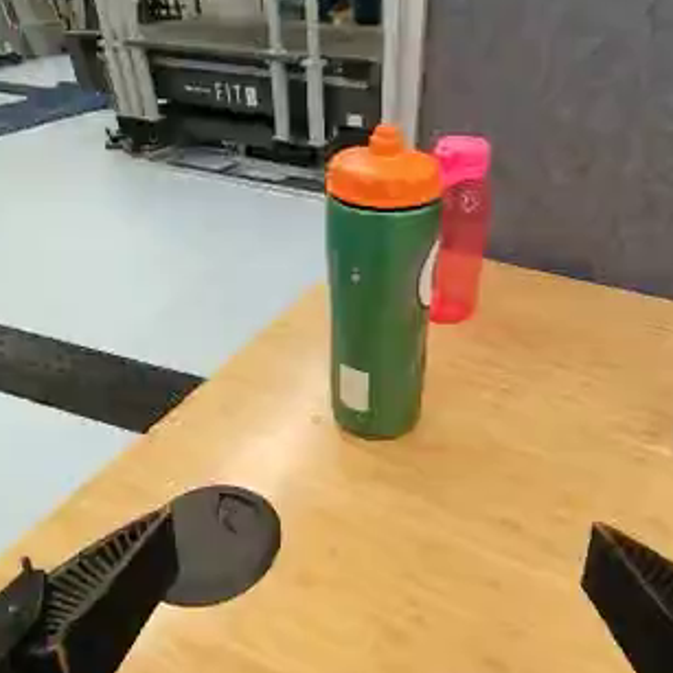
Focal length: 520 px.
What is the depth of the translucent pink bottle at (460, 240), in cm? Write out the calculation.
Real size ~ 17.6 cm
Edge pixels: (460, 134), (460, 321)
Apparent size = 321 - 134 = 187 px
Depth = focal length * real size / apparent size = 520 * 17.6 / 187 = 48.9 cm
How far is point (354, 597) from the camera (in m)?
0.32
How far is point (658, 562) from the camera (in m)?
0.15
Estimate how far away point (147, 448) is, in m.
0.41
